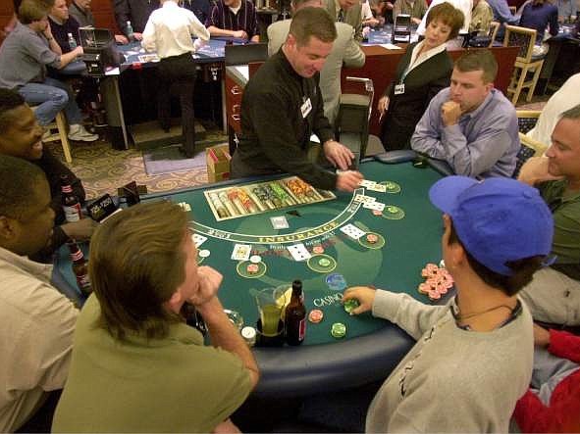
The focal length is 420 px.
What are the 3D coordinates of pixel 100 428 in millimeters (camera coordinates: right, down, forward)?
(-453, 507, 997)

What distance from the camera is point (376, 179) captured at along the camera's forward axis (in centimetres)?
251

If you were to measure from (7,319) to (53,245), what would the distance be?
69cm

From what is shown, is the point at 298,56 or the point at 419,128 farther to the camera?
the point at 419,128

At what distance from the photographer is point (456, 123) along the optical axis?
103 inches

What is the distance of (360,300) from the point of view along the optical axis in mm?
1632

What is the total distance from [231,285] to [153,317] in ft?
2.21

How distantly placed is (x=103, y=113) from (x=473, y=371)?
5.08 metres

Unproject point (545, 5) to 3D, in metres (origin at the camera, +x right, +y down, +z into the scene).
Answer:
(3.82, -3.17, 6.30)

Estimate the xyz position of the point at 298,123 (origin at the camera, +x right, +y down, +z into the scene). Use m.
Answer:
(0.05, -0.55, 2.46)

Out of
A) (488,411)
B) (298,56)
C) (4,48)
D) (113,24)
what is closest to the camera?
(488,411)

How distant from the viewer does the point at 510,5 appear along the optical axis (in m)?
9.26

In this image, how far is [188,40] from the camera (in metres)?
4.25

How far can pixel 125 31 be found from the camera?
544 cm

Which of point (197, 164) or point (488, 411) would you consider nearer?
point (488, 411)

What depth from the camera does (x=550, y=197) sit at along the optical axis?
212 centimetres

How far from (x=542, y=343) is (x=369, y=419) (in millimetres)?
854

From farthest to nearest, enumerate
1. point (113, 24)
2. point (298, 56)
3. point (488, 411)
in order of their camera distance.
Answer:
1. point (113, 24)
2. point (298, 56)
3. point (488, 411)

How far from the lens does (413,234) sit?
207cm

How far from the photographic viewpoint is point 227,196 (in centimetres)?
226

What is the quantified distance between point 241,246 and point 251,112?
0.80 m

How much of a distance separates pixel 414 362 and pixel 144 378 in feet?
2.42

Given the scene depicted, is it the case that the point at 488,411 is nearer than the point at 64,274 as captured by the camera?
Yes
